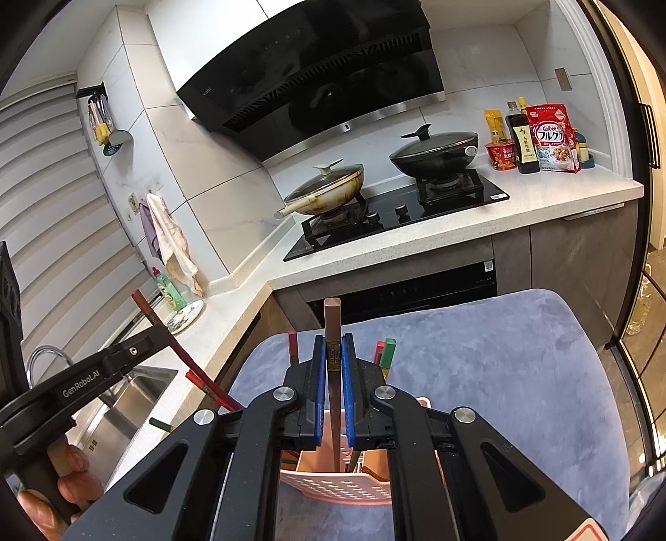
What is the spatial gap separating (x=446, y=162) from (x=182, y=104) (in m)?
0.951

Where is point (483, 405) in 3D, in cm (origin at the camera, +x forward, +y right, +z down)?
(26.3, 19.3, 16.3)

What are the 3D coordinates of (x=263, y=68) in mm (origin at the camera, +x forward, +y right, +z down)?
(605, -227, -677)

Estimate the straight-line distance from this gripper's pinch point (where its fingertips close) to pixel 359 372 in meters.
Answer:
0.038

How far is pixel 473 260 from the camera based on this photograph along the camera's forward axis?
0.598 meters

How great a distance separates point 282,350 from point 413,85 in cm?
98.2

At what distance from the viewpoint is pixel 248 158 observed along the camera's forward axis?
1023mm

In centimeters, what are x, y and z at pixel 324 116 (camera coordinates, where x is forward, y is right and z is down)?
(87.2, -3.5, -63.7)

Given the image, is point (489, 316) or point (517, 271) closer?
point (489, 316)

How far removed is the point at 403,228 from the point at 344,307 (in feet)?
0.955

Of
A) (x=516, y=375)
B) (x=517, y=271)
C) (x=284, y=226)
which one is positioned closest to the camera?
(x=516, y=375)

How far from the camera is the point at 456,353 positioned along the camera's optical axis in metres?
0.355

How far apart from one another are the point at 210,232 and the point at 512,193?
0.939m

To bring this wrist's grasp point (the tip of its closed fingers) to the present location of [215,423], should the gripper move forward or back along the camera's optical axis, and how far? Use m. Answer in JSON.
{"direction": "back", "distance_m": 0.067}

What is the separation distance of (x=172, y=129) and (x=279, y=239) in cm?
64.7

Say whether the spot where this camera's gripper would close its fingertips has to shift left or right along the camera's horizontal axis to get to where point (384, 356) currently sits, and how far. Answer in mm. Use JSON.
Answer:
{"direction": "right", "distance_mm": 31}

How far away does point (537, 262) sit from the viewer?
543 mm

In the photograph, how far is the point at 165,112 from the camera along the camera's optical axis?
2.020 ft

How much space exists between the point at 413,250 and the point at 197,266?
0.712 metres

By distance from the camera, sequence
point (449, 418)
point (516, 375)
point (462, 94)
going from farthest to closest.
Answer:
point (462, 94) → point (516, 375) → point (449, 418)

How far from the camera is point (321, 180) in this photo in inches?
32.72

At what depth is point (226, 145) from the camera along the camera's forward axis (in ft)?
2.948

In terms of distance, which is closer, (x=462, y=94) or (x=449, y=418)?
(x=449, y=418)

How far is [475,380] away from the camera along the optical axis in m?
0.301

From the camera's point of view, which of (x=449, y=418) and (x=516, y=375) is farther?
(x=516, y=375)

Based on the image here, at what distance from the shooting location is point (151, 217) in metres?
0.728

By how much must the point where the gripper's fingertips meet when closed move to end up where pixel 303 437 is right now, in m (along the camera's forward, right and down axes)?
(-0.065, -0.010, 0.009)
